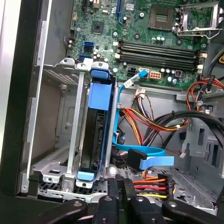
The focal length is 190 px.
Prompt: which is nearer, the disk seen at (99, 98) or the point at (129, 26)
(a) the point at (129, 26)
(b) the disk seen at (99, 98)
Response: b

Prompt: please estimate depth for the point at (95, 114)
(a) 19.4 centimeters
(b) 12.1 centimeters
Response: a

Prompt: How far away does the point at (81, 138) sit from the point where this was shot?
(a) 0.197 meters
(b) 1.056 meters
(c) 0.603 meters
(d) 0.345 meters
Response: a

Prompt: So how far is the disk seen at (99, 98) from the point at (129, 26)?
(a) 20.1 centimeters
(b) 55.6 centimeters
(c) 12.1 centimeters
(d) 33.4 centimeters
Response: a

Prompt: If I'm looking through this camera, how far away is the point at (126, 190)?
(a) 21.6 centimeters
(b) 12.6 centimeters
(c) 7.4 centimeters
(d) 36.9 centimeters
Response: b

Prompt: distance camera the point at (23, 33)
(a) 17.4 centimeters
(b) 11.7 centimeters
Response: a

